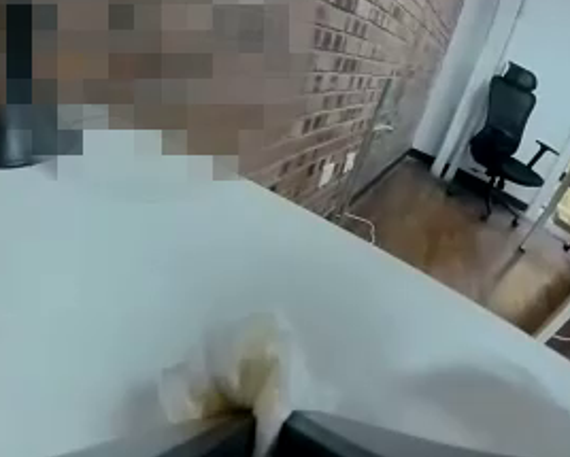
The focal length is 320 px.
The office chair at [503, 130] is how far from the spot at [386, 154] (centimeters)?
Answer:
113.8 cm
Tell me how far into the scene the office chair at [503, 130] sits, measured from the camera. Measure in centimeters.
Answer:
234.0 cm
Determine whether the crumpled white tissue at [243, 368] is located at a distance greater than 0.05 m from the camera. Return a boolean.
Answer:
true
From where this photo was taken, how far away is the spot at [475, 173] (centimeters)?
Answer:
265.6 cm
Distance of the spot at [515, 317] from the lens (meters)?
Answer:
1.458 m
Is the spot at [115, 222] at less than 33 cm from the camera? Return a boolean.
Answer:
true
